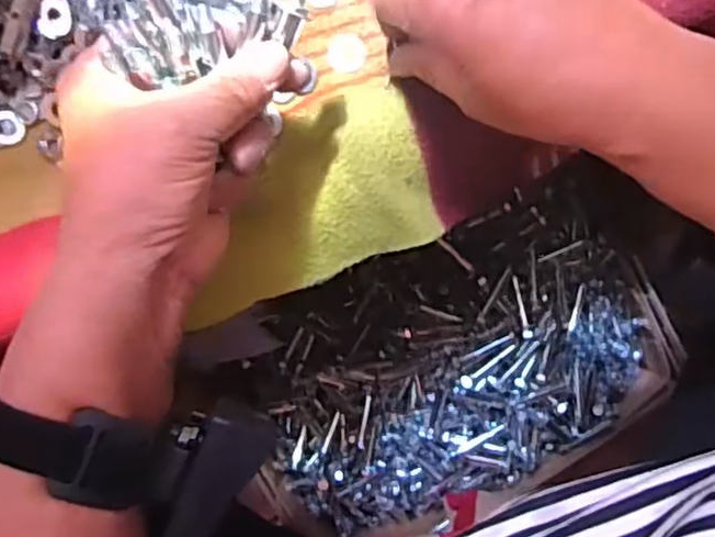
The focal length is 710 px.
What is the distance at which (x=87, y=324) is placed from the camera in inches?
11.27

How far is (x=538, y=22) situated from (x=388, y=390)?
1.339 feet

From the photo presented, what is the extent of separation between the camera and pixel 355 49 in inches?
14.51

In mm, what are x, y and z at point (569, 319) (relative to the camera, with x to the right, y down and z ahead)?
(195, 47, 621)

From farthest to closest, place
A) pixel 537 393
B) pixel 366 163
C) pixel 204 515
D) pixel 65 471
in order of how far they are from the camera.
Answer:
pixel 537 393 → pixel 366 163 → pixel 204 515 → pixel 65 471

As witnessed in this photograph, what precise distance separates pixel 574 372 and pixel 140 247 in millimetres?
450

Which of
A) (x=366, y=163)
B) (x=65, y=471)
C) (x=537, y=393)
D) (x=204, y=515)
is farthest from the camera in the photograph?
(x=537, y=393)

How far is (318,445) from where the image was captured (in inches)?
26.20

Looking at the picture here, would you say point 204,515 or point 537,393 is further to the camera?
point 537,393

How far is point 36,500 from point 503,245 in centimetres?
44.6

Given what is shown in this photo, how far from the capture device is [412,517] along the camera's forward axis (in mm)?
683

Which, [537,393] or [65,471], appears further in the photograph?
[537,393]

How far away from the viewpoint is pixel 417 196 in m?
0.38

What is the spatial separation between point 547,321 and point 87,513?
16.93 inches

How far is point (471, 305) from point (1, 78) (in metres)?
0.36

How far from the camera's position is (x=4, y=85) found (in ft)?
1.29

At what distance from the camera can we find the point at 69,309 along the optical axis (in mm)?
288

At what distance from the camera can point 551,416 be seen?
609mm

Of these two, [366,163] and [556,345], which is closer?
[366,163]

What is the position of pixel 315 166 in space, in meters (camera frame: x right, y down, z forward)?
(-0.019, -0.050, 0.375)

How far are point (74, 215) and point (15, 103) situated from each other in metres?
0.14

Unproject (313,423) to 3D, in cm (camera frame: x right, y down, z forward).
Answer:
(-3.7, 14.6, 66.1)

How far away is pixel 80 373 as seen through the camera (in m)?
0.28
